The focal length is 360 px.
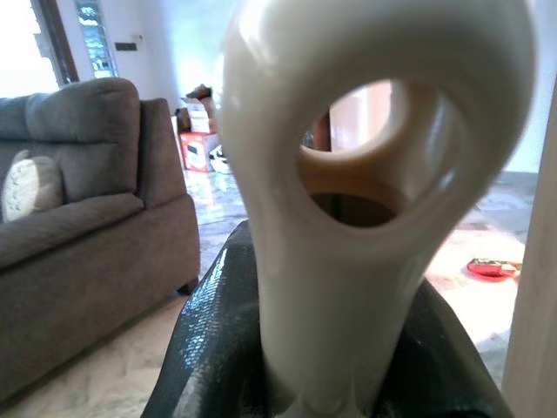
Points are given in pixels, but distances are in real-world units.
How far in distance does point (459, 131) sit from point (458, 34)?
0.048 feet

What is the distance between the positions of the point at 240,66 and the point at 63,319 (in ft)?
3.54

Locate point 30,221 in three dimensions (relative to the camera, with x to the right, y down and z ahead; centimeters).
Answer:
(-62.4, 3.4, 87.0)

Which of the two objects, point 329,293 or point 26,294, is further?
point 26,294

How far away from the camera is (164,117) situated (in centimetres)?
108.2

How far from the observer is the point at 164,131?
1082 millimetres

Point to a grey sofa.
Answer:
(79, 236)

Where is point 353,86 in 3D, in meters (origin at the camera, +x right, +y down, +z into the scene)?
(0.011, -0.018, 0.052)

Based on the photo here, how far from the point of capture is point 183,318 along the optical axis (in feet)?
0.21

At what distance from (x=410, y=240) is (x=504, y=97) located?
2.6 cm

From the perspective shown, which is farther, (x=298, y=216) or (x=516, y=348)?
(x=516, y=348)

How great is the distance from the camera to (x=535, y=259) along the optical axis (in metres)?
0.63

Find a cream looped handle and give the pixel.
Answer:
(365, 174)

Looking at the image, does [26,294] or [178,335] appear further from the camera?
[26,294]

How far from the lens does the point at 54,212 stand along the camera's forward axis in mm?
904

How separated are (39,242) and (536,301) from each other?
107.2 centimetres

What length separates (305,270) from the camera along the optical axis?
60 mm

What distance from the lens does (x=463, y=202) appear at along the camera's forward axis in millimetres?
61

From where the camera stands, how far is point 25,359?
869 mm
